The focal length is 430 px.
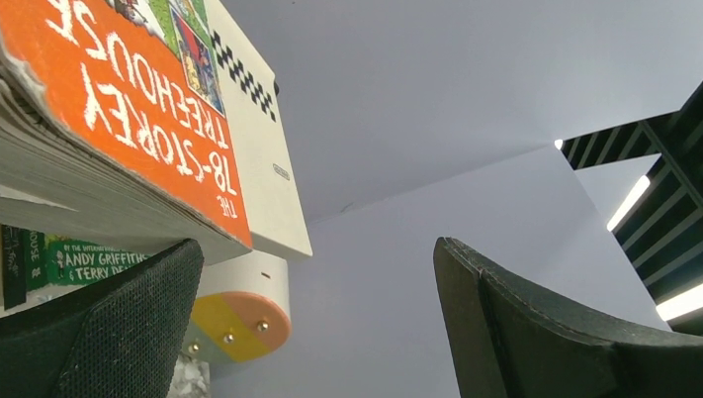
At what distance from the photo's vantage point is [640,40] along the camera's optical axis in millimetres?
756

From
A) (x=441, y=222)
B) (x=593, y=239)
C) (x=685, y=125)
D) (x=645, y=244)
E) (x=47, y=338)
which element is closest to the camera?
(x=47, y=338)

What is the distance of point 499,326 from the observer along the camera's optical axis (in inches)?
3.73

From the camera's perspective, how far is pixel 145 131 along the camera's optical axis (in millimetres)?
110

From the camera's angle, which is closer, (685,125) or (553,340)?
(553,340)

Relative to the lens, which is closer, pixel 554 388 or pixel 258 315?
pixel 554 388

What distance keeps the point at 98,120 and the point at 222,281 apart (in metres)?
0.751

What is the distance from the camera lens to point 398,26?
24.28 inches

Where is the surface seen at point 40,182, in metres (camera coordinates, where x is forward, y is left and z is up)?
(0.088, 0.066, 0.003)

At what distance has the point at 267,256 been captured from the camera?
0.886 m

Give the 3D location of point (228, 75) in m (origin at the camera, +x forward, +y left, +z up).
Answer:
(0.392, 0.114, 0.115)

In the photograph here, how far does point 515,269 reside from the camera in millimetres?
932

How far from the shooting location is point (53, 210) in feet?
0.333

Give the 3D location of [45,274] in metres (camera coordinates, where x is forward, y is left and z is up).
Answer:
(0.315, 0.232, -0.057)

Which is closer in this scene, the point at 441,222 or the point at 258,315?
the point at 258,315

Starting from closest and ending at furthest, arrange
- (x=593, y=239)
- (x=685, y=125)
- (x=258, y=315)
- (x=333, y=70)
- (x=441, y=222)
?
(x=333, y=70)
(x=258, y=315)
(x=593, y=239)
(x=441, y=222)
(x=685, y=125)

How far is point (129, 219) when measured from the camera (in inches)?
4.61

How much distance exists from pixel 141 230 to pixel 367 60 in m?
0.589

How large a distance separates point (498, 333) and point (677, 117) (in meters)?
2.914

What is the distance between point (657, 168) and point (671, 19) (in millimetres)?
2368

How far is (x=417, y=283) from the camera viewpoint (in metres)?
0.989

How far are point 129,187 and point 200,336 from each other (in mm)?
820

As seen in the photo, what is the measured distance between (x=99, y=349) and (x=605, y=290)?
0.966m
